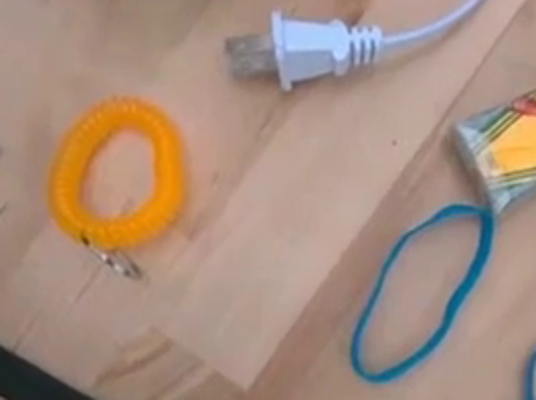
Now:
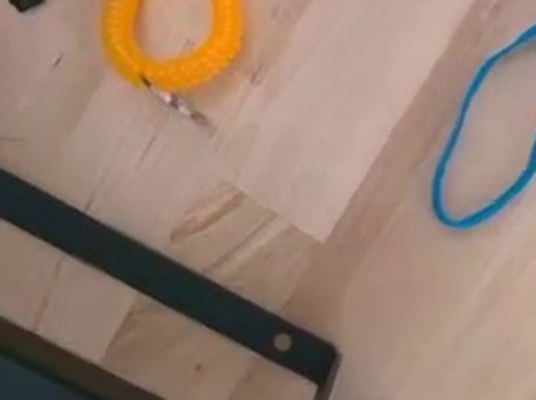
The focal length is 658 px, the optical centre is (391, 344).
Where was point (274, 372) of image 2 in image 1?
out of view
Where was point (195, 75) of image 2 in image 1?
[133, 234]
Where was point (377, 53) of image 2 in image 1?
[306, 222]
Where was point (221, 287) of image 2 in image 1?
out of view
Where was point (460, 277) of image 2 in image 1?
out of view
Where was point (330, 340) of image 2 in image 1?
out of view
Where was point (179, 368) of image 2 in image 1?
out of view
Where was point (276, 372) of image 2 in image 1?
out of view
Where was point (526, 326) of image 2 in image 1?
out of view
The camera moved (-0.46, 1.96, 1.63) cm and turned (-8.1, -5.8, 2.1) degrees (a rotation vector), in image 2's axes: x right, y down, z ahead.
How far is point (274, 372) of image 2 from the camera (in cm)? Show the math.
In image 1: out of view, so can't triangulate
Estimated depth ≈ 23.6 cm
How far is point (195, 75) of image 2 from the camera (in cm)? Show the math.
In image 1: (133, 234)
Lens distortion: small
Corrected for the turn = (133, 234) rotated by (8.1, 5.8, -2.1) degrees = (195, 149)
Parallax in y = 149 − 75 = 74 px
Pixels from centre = 149 − 344 = -195 px
Depth = (focal length × move down − pixels from centre × move ahead) ÷ parallax = (658 × 1.96 − (-195) × 1.63) ÷ 74 = (1289.68 − (-317.85)) ÷ 74 = 1607.53 ÷ 74 = 21.7 cm
